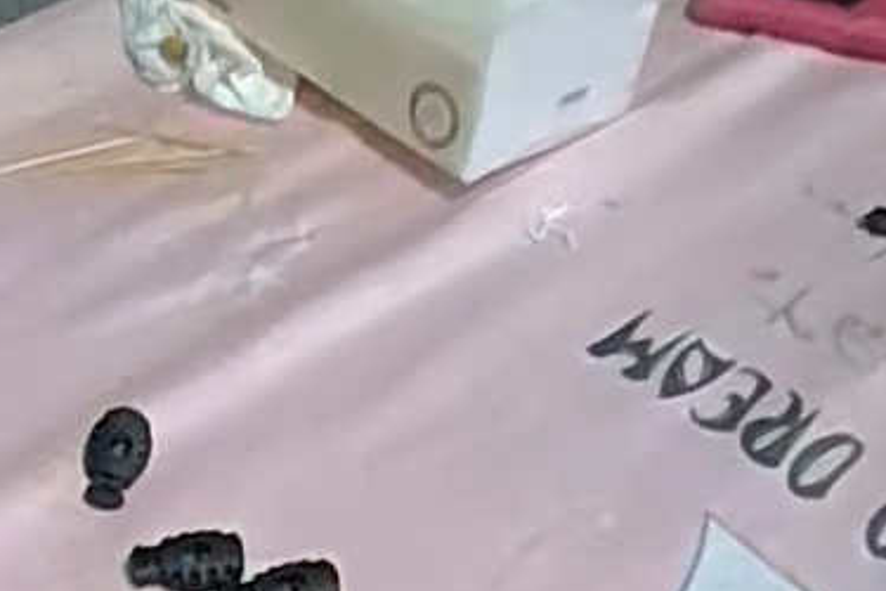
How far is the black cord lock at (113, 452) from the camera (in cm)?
40.8
